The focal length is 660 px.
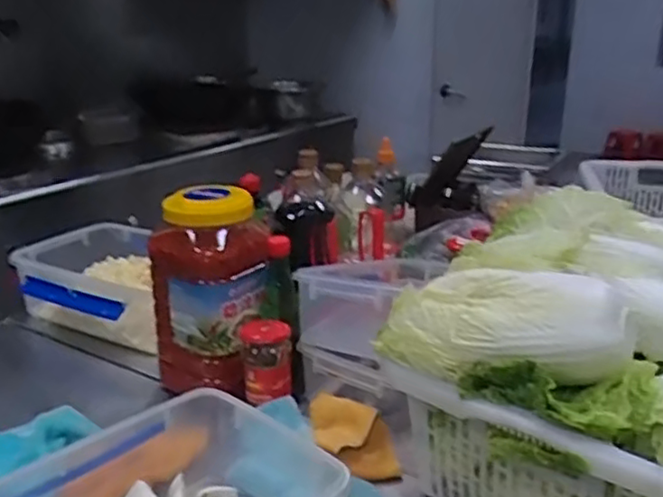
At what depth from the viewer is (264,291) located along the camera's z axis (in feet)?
3.029

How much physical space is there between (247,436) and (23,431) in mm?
317

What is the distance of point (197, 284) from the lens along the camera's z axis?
0.860 meters

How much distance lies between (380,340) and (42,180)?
5.918ft

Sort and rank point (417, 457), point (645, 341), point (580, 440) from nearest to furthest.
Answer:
point (580, 440), point (645, 341), point (417, 457)

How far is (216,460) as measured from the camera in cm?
75.4

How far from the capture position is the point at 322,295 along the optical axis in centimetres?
84.2

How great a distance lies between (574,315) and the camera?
583mm

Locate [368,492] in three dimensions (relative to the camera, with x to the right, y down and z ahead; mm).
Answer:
(42, 273, 740)

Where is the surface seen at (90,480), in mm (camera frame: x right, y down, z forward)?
(-273, 262, 751)

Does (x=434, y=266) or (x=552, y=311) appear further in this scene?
(x=434, y=266)

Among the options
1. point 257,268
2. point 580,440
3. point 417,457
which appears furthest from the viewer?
point 257,268

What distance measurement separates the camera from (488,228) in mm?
1208

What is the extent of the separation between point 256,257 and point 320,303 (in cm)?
10.5

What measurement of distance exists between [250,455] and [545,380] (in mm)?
351

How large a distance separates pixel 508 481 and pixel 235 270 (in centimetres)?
42.2

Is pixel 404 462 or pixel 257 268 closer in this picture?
pixel 404 462

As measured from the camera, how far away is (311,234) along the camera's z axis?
1038 mm

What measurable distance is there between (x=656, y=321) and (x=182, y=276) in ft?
1.833

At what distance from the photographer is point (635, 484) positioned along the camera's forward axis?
0.518m

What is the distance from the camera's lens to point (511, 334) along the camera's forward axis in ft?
1.943

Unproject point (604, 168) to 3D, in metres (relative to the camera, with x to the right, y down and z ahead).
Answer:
(0.657, -0.192, 1.594)

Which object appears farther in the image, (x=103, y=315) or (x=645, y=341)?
(x=103, y=315)
